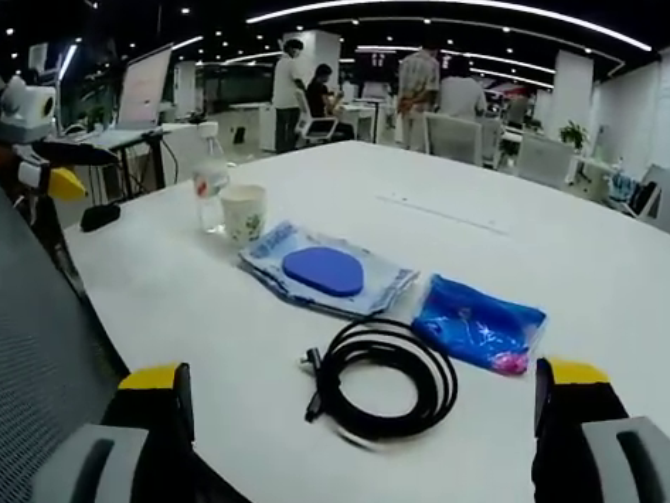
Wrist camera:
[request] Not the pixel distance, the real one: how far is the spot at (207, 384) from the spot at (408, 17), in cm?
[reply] 614.8 centimetres.
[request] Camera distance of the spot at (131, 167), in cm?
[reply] 152.2 centimetres.
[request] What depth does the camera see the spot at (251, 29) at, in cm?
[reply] 479.5 centimetres.
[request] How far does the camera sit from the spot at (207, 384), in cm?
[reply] 22.9 centimetres.
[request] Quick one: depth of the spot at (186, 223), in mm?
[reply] 506 millimetres.
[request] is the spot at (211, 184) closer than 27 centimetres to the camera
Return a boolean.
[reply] False
